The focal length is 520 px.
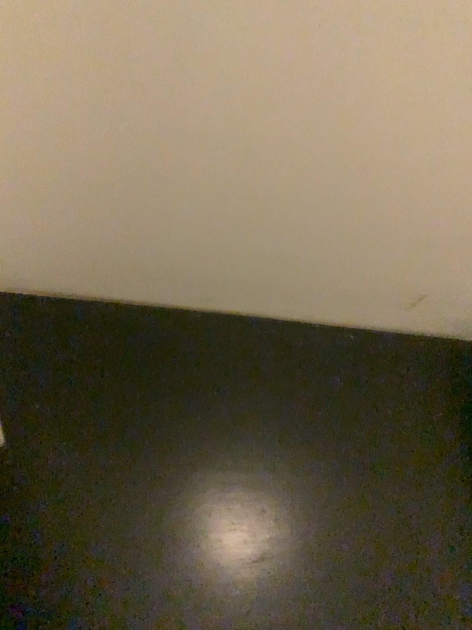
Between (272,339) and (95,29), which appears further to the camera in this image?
(272,339)

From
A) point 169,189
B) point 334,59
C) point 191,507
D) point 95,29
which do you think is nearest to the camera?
point 95,29

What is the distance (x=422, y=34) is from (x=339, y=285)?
0.63 metres

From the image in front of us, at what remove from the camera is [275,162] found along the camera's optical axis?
926mm

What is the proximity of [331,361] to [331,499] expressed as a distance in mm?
356

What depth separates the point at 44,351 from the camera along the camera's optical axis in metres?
1.20

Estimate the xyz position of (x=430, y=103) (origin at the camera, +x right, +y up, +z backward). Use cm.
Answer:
(31, 33, -83)

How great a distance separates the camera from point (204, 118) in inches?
33.1

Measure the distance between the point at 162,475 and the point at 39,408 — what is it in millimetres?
303

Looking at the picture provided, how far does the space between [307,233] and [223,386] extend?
426mm

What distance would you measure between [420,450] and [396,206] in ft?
2.08

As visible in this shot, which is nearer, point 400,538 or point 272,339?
point 400,538

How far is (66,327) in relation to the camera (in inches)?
48.9

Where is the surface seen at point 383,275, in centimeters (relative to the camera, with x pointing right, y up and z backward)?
(35, 8, -124)

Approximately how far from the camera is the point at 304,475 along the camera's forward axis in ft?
3.92

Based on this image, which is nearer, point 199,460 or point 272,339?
point 199,460

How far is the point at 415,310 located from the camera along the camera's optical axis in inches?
54.3

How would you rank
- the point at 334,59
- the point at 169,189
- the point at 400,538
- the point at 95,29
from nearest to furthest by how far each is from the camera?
the point at 95,29, the point at 334,59, the point at 169,189, the point at 400,538

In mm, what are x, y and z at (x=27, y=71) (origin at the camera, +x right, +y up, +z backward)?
(-306, 348, -763)

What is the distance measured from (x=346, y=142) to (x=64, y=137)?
478 mm

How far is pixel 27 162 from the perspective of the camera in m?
0.91

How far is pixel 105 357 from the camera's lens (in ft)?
4.03

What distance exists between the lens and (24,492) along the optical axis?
1035mm
